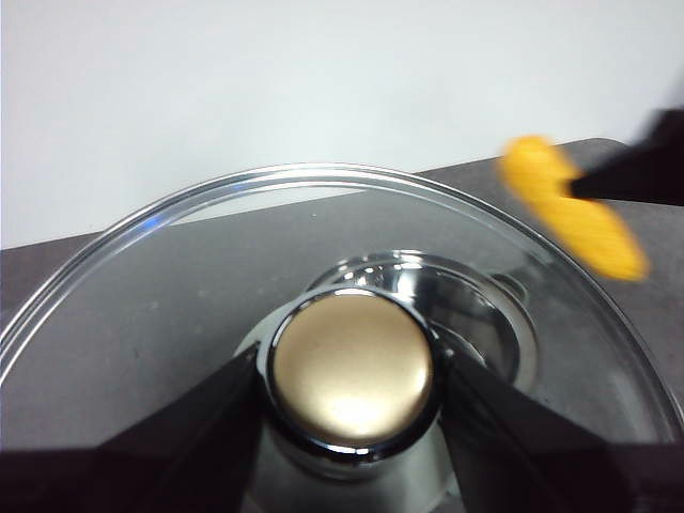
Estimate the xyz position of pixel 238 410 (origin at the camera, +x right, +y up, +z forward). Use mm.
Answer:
(-23, -32, 101)

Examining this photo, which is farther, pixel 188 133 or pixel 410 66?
pixel 410 66

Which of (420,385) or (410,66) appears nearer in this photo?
(420,385)

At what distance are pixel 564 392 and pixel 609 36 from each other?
2.296ft

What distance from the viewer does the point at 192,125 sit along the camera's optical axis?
0.736 m

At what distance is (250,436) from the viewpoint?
0.109 m

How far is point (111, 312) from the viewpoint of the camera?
0.661 m

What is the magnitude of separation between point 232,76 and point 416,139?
1.182 feet

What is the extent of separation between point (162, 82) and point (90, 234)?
28.1 cm

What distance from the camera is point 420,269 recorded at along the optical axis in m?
0.538

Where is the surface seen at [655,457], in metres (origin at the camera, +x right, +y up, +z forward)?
(0.036, -0.023, 0.057)

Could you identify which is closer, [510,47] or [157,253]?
[157,253]

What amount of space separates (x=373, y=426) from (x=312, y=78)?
0.732m

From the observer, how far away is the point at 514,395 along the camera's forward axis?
0.319 feet

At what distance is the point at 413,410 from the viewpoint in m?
0.099

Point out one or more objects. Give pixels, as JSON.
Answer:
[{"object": "glass lid", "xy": [159, 299]}]

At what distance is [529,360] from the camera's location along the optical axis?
46.0 centimetres

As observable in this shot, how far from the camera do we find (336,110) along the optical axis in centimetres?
80.8
